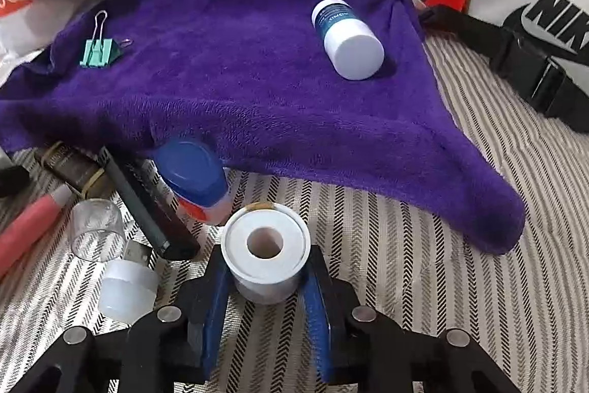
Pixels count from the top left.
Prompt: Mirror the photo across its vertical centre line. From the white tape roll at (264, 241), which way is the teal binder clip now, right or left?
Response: Right

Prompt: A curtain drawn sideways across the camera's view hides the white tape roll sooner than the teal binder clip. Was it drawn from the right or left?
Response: Right

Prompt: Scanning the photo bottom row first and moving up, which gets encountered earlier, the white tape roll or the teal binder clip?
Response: The white tape roll

